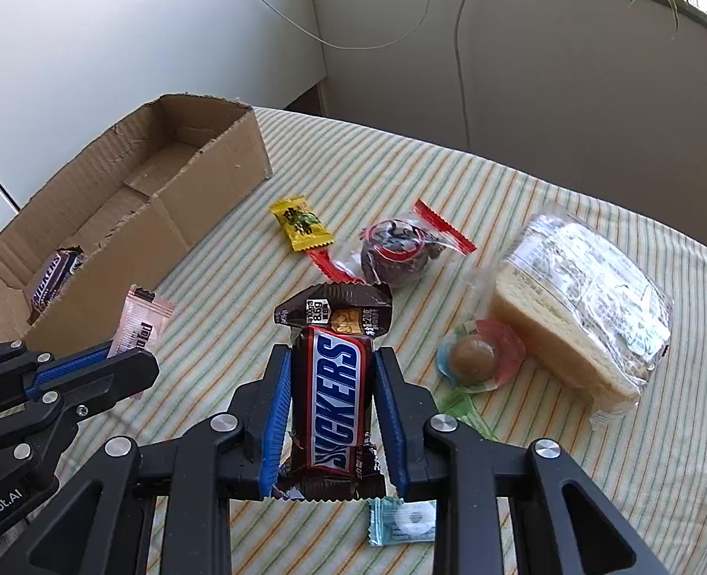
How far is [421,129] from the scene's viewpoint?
642 millimetres

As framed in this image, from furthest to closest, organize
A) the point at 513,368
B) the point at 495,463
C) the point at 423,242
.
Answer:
the point at 423,242 > the point at 513,368 > the point at 495,463

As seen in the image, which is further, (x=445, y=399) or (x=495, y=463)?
(x=445, y=399)

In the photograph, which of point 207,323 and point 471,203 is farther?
point 471,203

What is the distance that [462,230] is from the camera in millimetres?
228

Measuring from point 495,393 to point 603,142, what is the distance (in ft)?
1.767

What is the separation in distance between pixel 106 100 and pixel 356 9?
0.458 metres

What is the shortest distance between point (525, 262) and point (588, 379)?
0.220ft

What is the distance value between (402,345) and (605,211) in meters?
0.199

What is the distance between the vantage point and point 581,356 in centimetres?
13.8

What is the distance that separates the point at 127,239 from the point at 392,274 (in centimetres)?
16.1

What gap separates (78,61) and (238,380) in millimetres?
399

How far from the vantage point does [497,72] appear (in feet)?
1.532

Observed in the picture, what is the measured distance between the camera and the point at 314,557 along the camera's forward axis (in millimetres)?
130

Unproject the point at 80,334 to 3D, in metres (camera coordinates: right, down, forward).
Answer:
(-0.174, 0.033, 0.174)

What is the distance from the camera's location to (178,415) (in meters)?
0.173

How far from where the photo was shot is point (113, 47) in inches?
10.74

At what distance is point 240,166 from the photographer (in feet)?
0.798

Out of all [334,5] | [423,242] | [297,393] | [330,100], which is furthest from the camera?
[330,100]

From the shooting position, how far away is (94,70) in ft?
0.882

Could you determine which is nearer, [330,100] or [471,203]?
[471,203]

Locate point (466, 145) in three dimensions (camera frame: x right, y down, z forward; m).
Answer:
(0.223, -0.269, 0.614)

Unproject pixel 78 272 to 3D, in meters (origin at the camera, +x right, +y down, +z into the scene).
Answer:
(-0.158, -0.007, 0.157)
